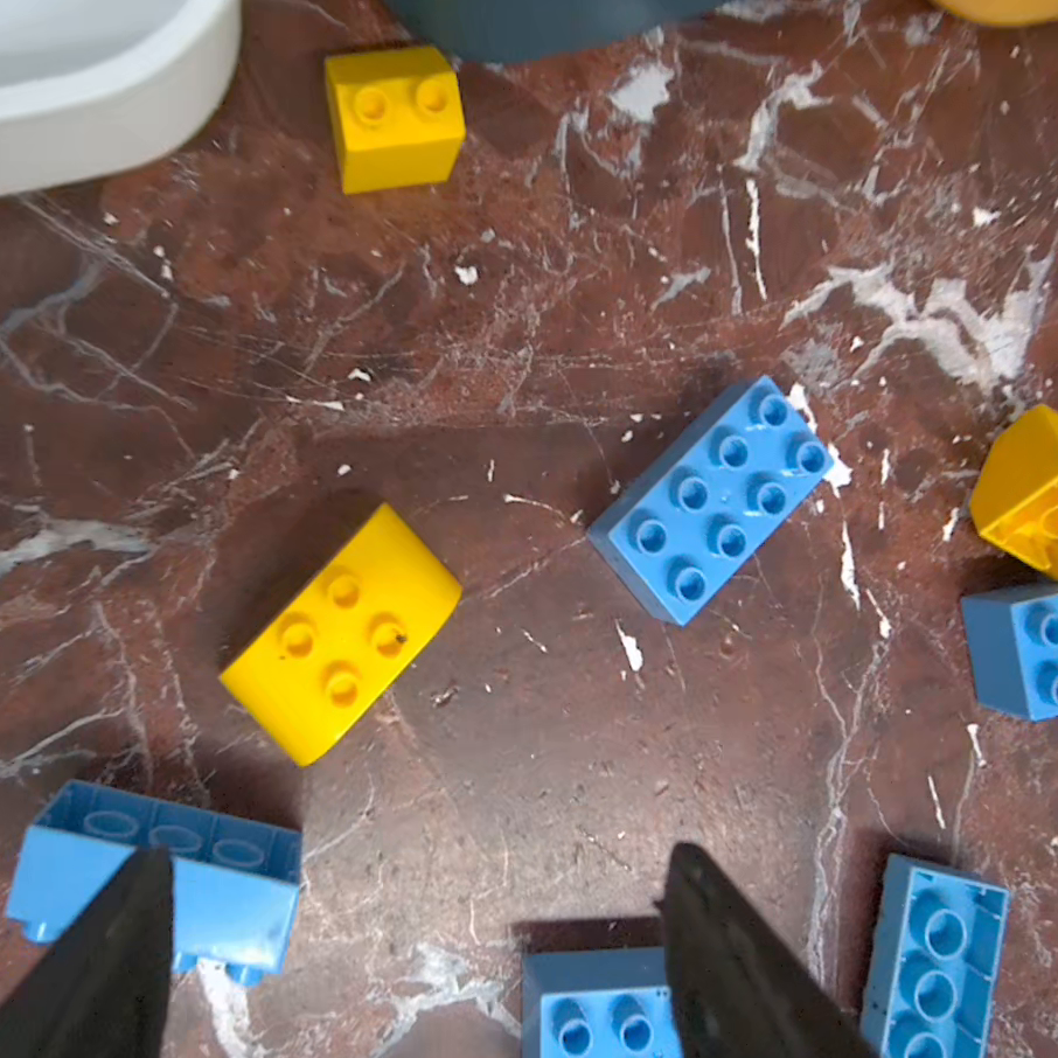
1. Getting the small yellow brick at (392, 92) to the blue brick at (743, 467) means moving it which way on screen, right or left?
right
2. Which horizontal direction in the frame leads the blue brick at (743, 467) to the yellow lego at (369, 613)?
left
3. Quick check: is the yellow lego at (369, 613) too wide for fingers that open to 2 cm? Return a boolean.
true
